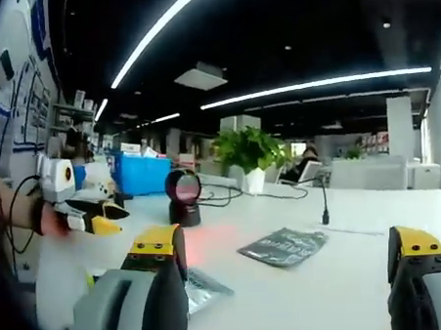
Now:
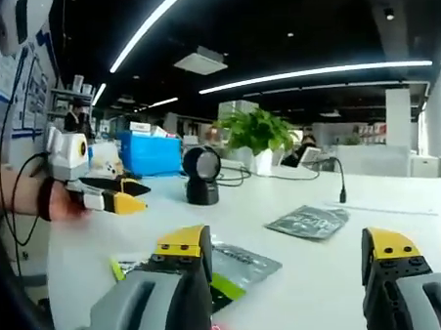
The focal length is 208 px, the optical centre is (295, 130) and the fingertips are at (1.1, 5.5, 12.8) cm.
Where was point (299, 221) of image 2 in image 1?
[273, 245]
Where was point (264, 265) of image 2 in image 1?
[218, 291]
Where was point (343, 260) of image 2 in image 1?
[313, 286]
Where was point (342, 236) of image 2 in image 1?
[316, 262]
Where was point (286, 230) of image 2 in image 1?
[257, 256]
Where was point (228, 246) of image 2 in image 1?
[192, 271]
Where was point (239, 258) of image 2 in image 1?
[196, 282]
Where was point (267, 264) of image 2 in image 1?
[219, 290]
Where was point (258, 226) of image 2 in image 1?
[233, 250]
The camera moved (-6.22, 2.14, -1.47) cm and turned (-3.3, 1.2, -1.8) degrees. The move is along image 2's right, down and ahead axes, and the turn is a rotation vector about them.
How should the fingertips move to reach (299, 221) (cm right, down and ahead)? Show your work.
Match in image 1: (273, 245)
Lens distortion: too large to triangulate
Depth: about 36.6 cm
Right of the camera: about 0.8 cm
Down from the camera: about 17.2 cm
From the fingertips = (right, down, depth) - fingertips = (0.8, 17.2, 36.6) - (1.1, 5.5, 12.8) = (-0.3, 11.7, 23.8) cm
Between the fingers? no
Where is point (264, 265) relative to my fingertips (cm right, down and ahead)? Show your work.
Match in image 1: (218, 291)
Lens distortion: too large to triangulate
Depth: about 19.3 cm
Right of the camera: about -3.4 cm
Down from the camera: about 14.9 cm
From the fingertips = (right, down, depth) - fingertips = (-3.4, 14.9, 19.3) - (1.1, 5.5, 12.8) = (-4.5, 9.4, 6.5) cm
Between the fingers? no
